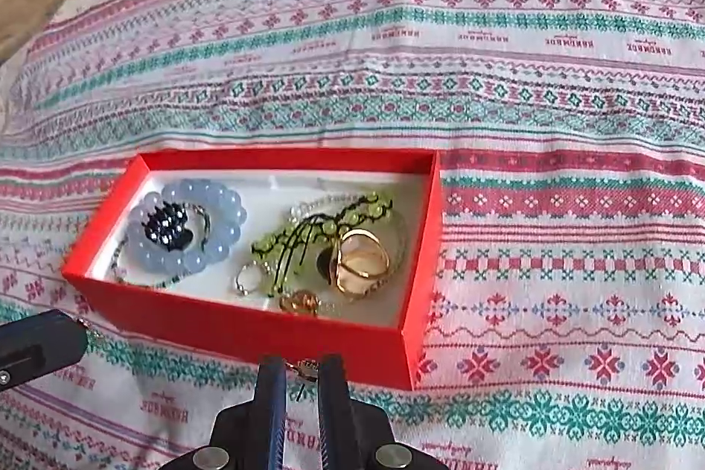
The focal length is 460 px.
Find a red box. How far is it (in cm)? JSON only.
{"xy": [381, 355], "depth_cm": 17.1}
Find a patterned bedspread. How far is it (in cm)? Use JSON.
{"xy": [674, 295], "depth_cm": 16.7}
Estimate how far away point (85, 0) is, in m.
0.564
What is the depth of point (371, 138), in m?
0.282
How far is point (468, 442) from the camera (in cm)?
16.3
